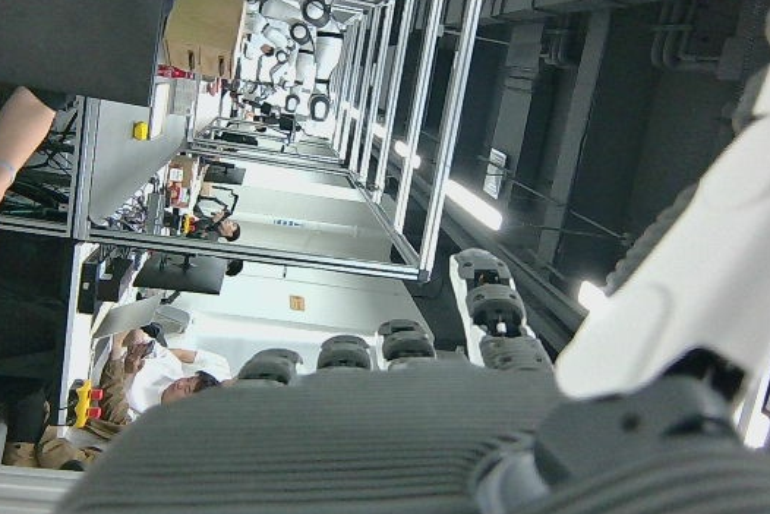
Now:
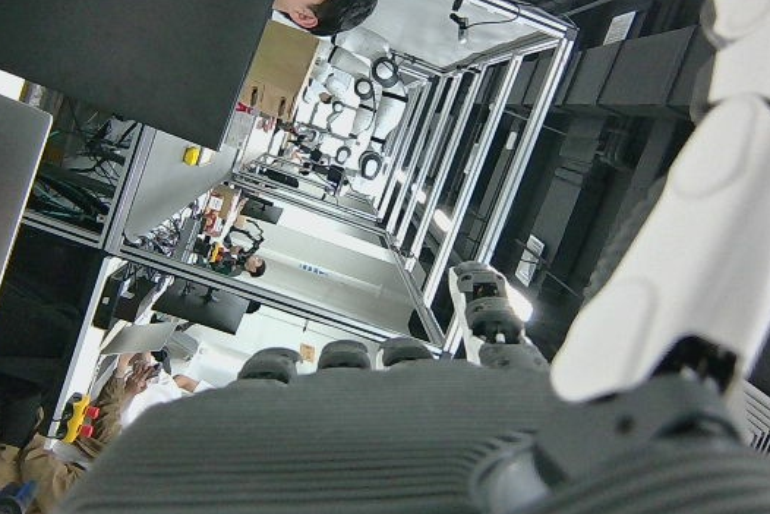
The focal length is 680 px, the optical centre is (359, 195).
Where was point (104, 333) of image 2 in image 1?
[91, 317]
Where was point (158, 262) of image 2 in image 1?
[130, 239]
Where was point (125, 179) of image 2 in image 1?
[78, 165]
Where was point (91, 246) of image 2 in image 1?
[59, 236]
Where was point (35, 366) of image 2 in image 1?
[31, 362]
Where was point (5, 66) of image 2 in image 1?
out of view
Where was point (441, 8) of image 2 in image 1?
out of view
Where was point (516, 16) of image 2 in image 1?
out of view
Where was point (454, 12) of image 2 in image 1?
out of view
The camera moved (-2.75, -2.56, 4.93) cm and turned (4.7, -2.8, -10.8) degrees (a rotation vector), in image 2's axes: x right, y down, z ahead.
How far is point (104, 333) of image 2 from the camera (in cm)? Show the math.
Same point in image 1: (91, 317)
Lens distortion: small
Without the rotation = (91, 317) rotated by (-4.7, 2.8, 10.8) degrees = (102, 323)
Parallax in y = 323 - 333 = -10 px
Pixels from centre = 323 - 195 = 128 px
Depth = (focal length * move down - pixels from centre * move ahead) / parallax = (680 * (-2.56) - 128 * 4.93) / (-10) = (-1740.8 - 631.04) / (-10) = -2371.84 / (-10) = 237.2 cm
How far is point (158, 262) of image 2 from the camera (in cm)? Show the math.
Same point in image 1: (130, 239)
Lens distortion: small
Without the rotation = (130, 239) rotated by (-4.7, 2.8, 10.8) degrees = (156, 254)
Parallax in y = 254 - 262 = -8 px, too small to triangulate
Depth by eye ~ 224.4 cm
